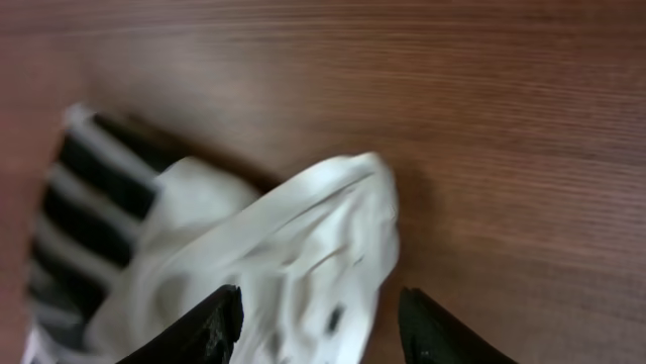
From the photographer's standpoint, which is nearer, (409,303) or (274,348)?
(409,303)

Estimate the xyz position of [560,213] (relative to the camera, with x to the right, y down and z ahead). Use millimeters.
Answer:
(118, 16, 159)

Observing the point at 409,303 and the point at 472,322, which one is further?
the point at 472,322

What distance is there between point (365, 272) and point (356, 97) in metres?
0.09

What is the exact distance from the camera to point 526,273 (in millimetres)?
166

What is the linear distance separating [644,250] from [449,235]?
0.282 feet

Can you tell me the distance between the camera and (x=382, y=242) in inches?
6.35

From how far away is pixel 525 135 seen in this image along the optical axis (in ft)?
0.53

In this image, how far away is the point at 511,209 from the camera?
0.17 m

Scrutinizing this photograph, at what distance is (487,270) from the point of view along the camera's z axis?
0.558ft

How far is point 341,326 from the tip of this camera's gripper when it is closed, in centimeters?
8.0

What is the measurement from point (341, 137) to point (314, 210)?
4.5 centimetres

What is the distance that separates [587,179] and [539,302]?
6.6 centimetres

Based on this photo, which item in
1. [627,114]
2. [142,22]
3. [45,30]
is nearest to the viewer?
[627,114]

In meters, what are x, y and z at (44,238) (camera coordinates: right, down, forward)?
(-0.164, 0.034, 0.193)

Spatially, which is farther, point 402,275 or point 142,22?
point 142,22

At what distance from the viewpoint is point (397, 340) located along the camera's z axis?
7.29 inches

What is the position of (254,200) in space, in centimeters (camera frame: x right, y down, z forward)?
(-3.6, 1.1, 18.0)

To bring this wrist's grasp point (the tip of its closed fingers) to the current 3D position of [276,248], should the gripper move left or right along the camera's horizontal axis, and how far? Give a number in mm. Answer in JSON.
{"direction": "left", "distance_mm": 23}

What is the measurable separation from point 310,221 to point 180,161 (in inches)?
3.22

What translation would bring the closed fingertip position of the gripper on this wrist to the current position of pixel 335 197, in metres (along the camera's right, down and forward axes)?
(0.008, -0.026, 0.071)

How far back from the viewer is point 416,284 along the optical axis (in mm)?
180

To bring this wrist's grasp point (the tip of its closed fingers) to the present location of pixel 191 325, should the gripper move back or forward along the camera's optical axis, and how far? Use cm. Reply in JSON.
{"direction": "back", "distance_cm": 2.8}

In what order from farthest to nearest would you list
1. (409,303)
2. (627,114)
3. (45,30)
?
(45,30), (627,114), (409,303)

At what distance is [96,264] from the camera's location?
0.614ft

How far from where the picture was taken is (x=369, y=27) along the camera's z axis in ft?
0.57

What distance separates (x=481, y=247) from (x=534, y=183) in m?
0.04
